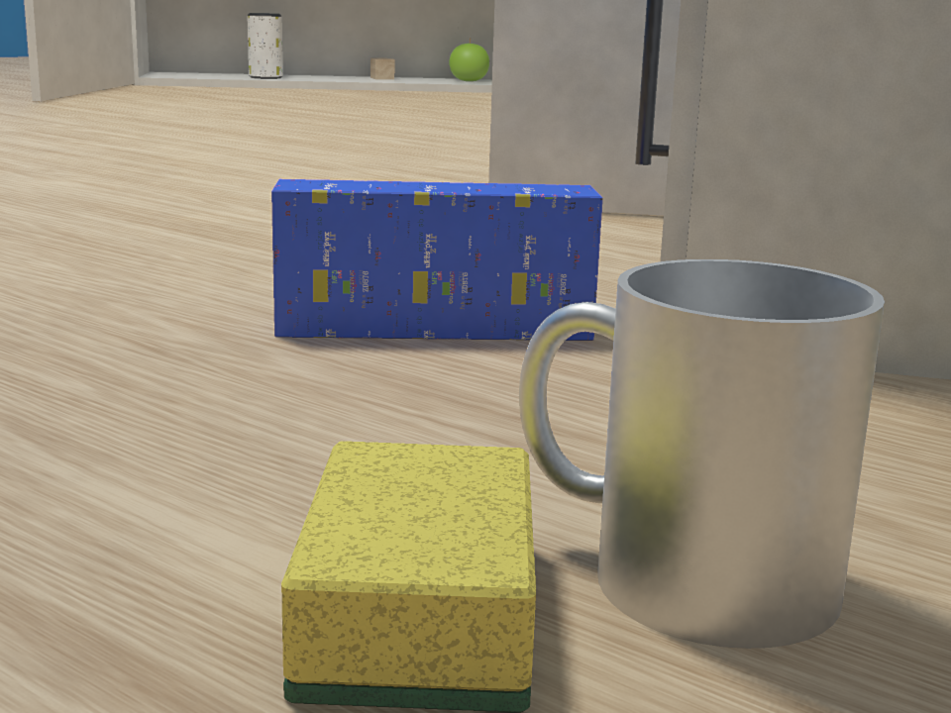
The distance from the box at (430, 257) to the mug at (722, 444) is 34 centimeters.
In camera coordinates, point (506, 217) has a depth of 65 centimeters.
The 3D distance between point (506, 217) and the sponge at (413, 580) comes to 36 centimeters.
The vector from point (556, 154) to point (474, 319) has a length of 43 centimeters.
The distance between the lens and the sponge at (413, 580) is 32 centimeters.
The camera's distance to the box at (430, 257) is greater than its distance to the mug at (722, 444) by 31 centimeters.
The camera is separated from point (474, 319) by 66 centimeters.
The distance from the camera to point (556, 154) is 105 centimeters.
